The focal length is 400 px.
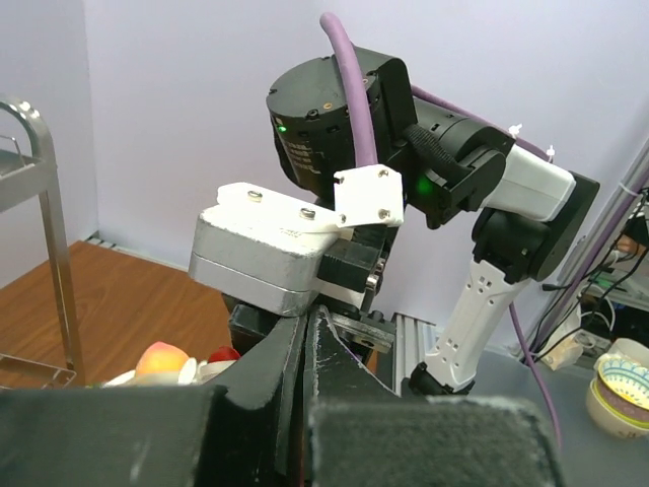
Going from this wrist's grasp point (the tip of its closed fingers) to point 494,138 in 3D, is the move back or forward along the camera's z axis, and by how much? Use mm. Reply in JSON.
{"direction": "forward", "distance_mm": 107}

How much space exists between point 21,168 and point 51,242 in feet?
0.333

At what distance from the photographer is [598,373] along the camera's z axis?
2.394ft

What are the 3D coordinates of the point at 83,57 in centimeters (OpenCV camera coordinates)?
(-47.5, -36.3, 75.0)

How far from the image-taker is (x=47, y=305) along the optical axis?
0.699 m

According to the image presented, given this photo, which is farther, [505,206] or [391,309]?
[391,309]

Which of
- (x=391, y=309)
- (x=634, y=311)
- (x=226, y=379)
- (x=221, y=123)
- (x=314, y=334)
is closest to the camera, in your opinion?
(x=226, y=379)

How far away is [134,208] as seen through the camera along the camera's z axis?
2.987 feet

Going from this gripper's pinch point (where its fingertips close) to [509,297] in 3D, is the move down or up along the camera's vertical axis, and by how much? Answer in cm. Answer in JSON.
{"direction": "down", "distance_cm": 3.9}

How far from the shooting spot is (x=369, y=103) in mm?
186

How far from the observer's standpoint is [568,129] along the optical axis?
0.679 meters

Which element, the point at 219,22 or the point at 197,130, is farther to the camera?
the point at 197,130

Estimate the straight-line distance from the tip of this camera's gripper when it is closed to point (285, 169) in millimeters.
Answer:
101

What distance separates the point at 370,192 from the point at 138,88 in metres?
0.805

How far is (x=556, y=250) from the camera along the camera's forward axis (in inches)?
16.92

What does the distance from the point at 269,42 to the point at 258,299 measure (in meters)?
0.692

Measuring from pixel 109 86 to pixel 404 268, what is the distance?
0.716 m

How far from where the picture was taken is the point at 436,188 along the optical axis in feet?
0.775

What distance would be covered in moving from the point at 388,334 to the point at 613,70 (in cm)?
70.2

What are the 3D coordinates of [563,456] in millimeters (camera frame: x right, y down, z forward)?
(398, 359, 670)

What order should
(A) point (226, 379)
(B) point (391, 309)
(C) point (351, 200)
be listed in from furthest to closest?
(B) point (391, 309), (C) point (351, 200), (A) point (226, 379)

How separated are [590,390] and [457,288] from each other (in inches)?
12.19

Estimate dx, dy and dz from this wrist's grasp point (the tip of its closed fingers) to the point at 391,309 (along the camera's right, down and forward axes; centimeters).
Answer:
(15.1, 12.4, 78.1)

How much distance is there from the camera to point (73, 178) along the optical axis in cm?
82.0

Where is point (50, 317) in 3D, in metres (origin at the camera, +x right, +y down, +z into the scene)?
(-0.490, 0.123, 0.681)

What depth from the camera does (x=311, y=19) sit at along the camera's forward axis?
26.35 inches

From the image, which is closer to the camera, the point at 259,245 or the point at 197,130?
the point at 259,245
